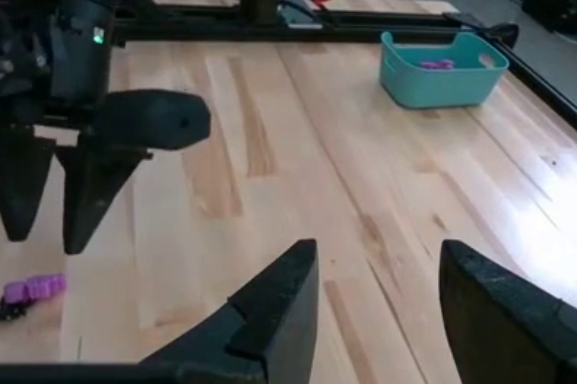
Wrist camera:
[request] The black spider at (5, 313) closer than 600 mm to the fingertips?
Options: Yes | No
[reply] Yes
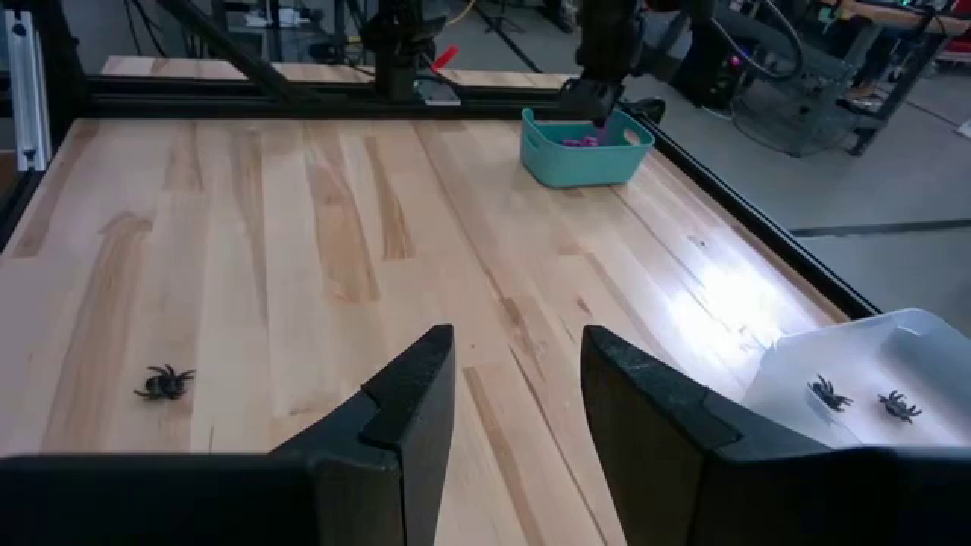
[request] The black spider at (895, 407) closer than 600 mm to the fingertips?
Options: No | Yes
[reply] Yes
